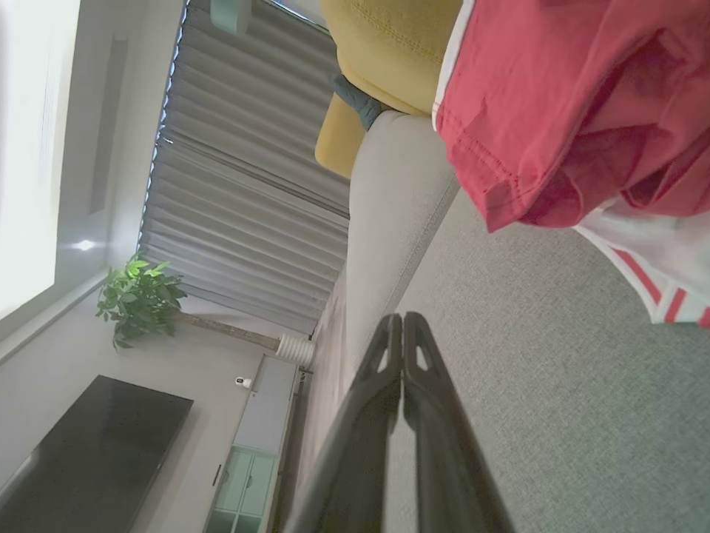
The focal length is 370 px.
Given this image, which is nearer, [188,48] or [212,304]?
[188,48]

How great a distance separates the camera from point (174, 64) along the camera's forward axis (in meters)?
3.546

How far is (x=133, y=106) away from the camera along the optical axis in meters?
3.660

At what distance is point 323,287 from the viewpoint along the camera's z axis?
4388mm

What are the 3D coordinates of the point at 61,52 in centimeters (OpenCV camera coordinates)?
(-196.9, -144.1, 269.6)

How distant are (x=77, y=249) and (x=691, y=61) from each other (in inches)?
174.95

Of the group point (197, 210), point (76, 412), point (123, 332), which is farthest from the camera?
point (197, 210)

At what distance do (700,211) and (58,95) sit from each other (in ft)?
11.922

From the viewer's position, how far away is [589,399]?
15.2 cm

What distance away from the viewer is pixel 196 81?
361.6 centimetres

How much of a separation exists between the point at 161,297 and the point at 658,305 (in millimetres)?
4010

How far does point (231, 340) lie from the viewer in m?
3.900

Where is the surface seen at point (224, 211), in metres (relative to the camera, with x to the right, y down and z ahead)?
(-1.357, -0.571, 4.068)

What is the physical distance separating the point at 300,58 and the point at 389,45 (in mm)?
3424

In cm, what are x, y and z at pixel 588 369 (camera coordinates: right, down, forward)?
(11.1, 4.8, 15.8)

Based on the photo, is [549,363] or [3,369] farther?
[3,369]

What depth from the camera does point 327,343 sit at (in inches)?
129.33

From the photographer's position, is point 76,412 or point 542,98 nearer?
point 542,98

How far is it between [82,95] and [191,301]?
6.865 feet

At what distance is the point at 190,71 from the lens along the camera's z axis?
11.786 ft

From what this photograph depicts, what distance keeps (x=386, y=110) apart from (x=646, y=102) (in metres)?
2.314

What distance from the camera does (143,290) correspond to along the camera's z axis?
3561 mm

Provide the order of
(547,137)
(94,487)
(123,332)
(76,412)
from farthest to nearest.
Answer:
(123,332) > (76,412) > (94,487) > (547,137)
